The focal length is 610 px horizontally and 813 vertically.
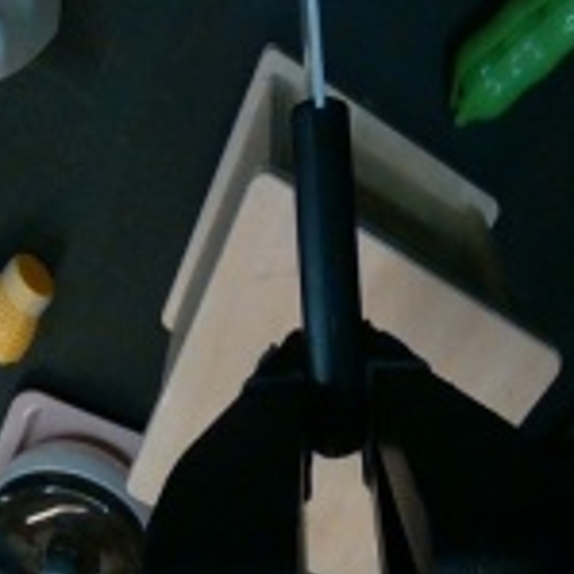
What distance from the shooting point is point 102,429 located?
16.35 inches

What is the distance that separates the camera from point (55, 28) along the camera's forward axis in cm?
29.6

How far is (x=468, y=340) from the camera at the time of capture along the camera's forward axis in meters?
0.251

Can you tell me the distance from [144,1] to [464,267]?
0.183m

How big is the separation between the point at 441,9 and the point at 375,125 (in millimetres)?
53

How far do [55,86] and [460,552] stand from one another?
0.301m

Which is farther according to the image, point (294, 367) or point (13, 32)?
point (13, 32)

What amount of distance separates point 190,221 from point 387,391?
10.25 inches

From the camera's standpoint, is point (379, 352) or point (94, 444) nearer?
point (379, 352)

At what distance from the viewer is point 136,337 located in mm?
389

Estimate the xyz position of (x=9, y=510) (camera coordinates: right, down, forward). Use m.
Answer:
(-0.183, 0.110, 0.400)

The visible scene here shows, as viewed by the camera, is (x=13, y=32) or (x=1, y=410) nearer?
(x=13, y=32)

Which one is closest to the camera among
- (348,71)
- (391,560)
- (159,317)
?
(391,560)

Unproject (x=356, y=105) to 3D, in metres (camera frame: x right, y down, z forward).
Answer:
(0.036, -0.071, 0.315)

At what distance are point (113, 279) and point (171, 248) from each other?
4.1 cm

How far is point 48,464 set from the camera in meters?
0.394

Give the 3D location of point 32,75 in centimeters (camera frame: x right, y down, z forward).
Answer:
(-13.1, -8.2, 31.4)

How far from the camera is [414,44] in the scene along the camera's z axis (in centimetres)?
30.6

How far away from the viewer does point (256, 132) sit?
0.977 feet

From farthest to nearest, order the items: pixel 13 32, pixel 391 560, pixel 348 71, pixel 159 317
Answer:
pixel 159 317
pixel 348 71
pixel 13 32
pixel 391 560

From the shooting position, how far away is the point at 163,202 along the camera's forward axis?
346 mm

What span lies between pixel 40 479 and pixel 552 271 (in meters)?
0.339

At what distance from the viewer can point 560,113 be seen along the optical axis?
0.323m
